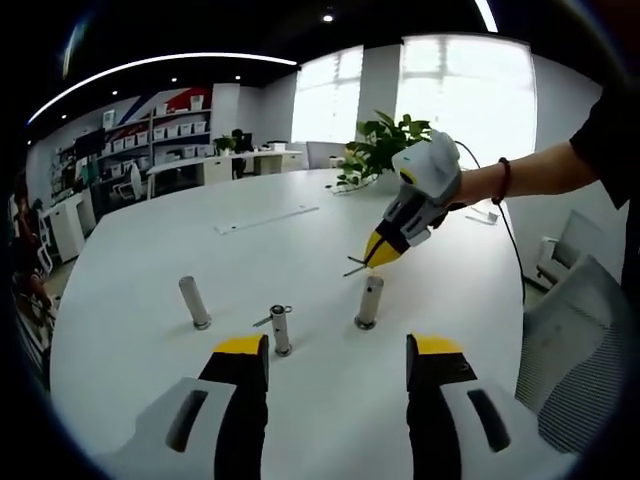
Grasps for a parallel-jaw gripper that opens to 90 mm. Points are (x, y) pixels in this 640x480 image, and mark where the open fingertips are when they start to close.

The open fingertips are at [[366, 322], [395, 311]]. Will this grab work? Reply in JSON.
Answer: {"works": false, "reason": "slips"}

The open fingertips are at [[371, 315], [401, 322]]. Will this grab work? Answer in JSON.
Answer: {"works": false, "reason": "finger_hits_object"}

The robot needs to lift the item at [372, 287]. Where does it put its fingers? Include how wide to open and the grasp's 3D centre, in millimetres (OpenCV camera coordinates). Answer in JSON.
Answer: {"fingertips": [[351, 314], [383, 291]], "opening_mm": 58, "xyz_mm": [41, 66, 227]}

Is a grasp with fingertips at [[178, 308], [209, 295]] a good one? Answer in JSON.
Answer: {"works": true}

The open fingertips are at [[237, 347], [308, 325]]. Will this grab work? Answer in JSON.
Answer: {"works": true}

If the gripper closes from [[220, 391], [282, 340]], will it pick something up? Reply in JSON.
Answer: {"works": false, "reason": "finger_hits_object"}

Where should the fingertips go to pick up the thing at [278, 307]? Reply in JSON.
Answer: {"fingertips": [[239, 337], [306, 328]]}

